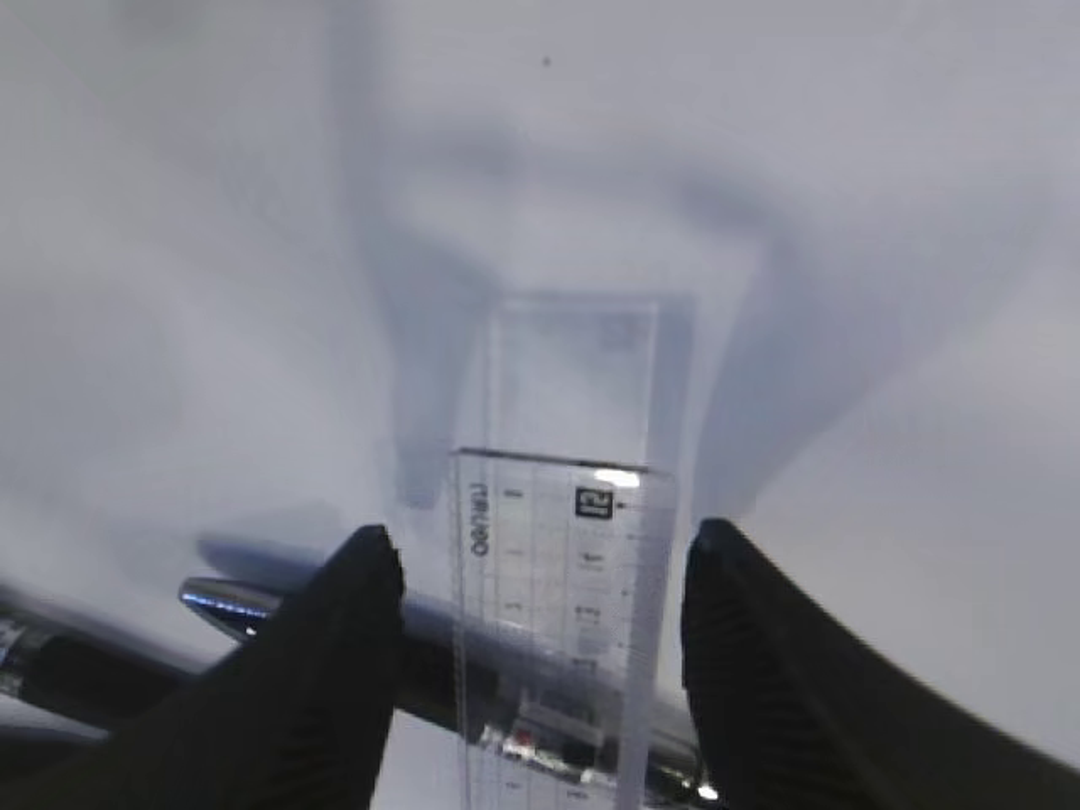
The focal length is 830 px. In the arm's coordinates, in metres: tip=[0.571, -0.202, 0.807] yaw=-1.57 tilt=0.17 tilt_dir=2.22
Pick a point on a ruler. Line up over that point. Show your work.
Ruler: at (556, 576)
Where the gripper would land: (535, 546)
Offset right in the image ~ 0.004 m
Offset up in the image ~ 0.001 m
Image right, in the arm's axes = (cos(yaw), sin(yaw)) = (cos(-1.57), sin(-1.57)) = (0.001, -1.000)
Image up, in the arm's axes = (-sin(yaw), cos(yaw)) = (1.000, 0.001)
Move = offset right * image right + offset up * image up = 0.004 * (0.001, -1.000) + 0.001 * (1.000, 0.001) = (0.001, -0.004) m
New position = tip + move = (0.571, -0.202) + (0.001, -0.004) = (0.572, -0.206) m
Length of the move = sqrt(0.001**2 + (-0.004)**2) = 0.004 m
Lined up to begin with (within 0.02 m)? 0.004 < 0.02, so yes
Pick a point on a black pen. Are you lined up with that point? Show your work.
Black pen: at (432, 679)
Where the gripper would land: (535, 546)
Offset right in the image ~ -0.016 m
Offset up in the image ~ -0.029 m
Image right, in the arm's axes = (cos(yaw), sin(yaw)) = (cos(-1.57), sin(-1.57)) = (0.001, -1.000)
Image up, in the arm's axes = (-sin(yaw), cos(yaw)) = (1.000, 0.001)
Move = offset right * image right + offset up * image up = -0.016 * (0.001, -1.000) + (-0.029) * (1.000, 0.001) = (-0.029, 0.016) m
New position = tip + move = (0.571, -0.202) + (-0.029, 0.016) = (0.542, -0.186) m
Length of the move = sqrt((-0.029)**2 + 0.016**2) = 0.033 m
Lined up (within 0.02 m)? 0.033 >= 0.02, so no
